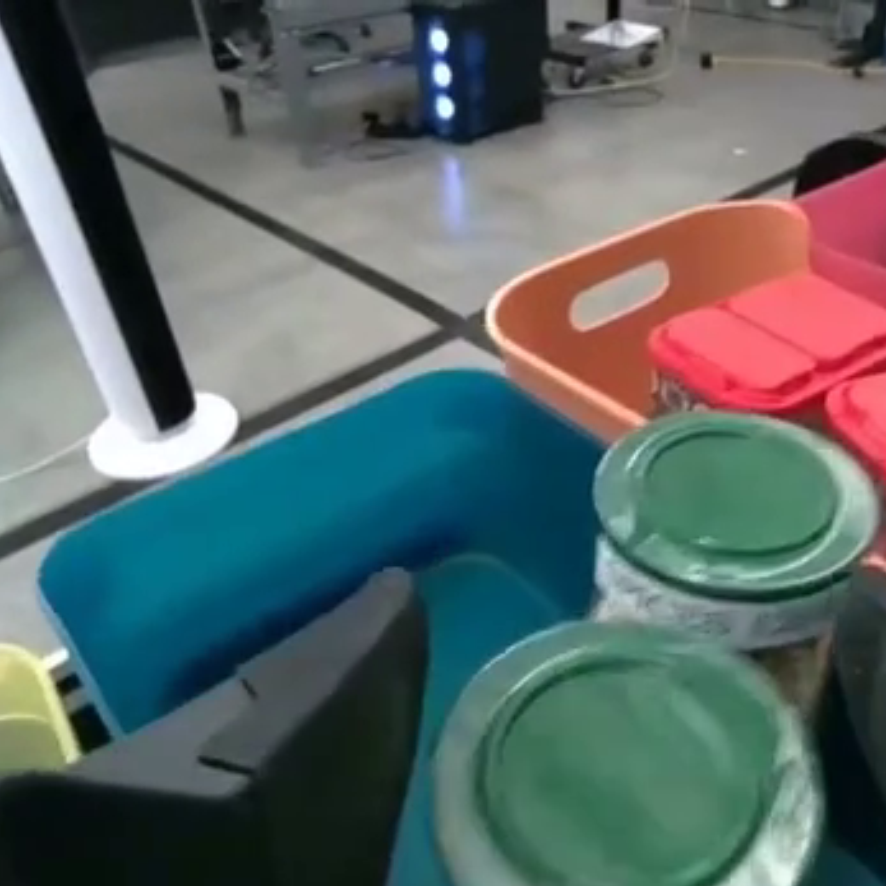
If you ran np.fliplr on the photo, which side would the green-lidded jar located at <621, 764> appear on, left or right?
Answer:
left
If this photo were placed immediately to the right of another photo, would the green-lidded jar located at <621, 764> be closer to the join than to this photo's outer edge?
Answer:
no
